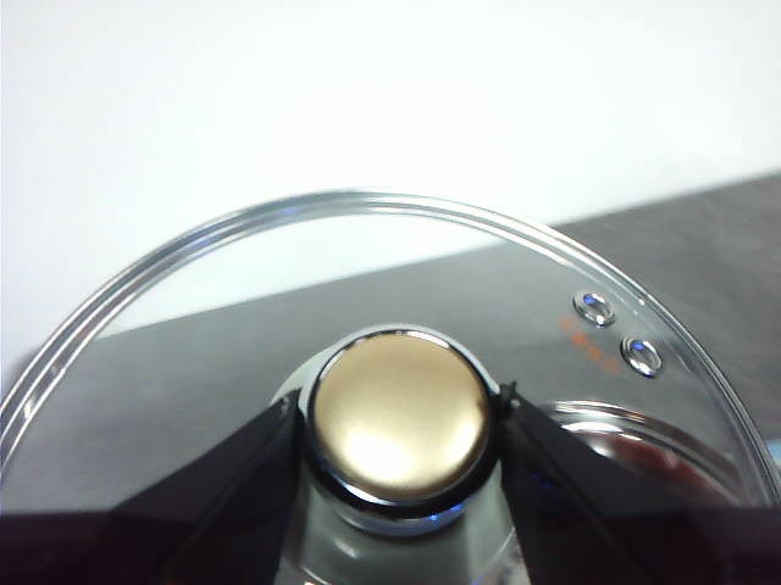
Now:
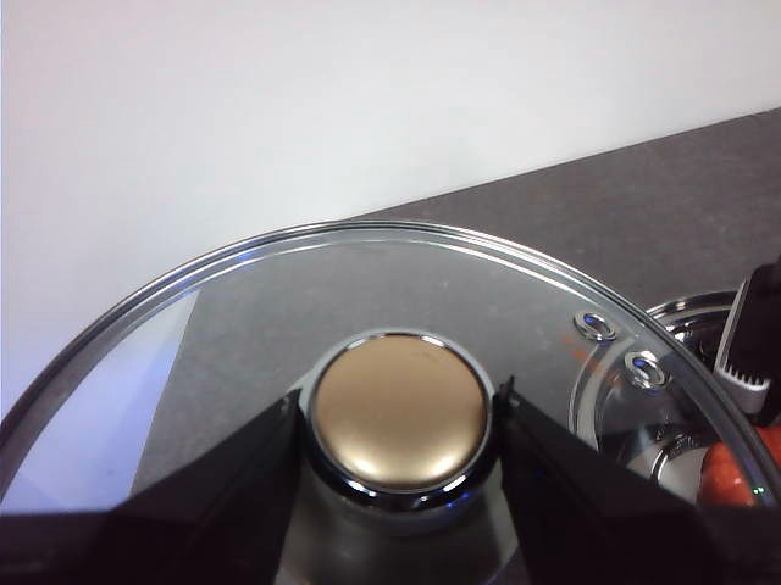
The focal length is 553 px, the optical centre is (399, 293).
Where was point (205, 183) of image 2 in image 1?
[16, 266]
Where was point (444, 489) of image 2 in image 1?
moved
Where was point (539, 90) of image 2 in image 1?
[386, 188]
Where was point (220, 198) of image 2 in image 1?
[34, 282]
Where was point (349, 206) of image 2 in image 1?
[191, 292]
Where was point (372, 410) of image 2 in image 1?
moved
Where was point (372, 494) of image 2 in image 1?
moved
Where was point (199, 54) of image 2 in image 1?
[15, 130]
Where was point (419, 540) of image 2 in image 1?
moved
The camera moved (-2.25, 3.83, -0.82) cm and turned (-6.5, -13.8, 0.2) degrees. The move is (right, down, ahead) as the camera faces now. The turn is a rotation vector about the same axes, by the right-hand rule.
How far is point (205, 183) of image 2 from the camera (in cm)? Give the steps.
Match in image 1: (16, 266)
Lens distortion: small
With the camera's turn undone = (16, 266) rotated by (6.5, 13.8, -0.2) degrees = (185, 210)
Shift in y = 210 − 183 = 27 px
Pixels from centre = 210 − 293 = -83 px
Depth = (focal length × move down − pixels from centre × move ahead) / shift = (553 × 3.83 − (-83) × (-0.82)) / 27 = (2117.99 − 68.06) / 27 = 2049.93 / 27 = 75.9 cm
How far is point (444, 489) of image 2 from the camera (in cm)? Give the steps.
Match in image 1: it moved, so can't triangulate
Estimated depth ≈ 10.7 cm
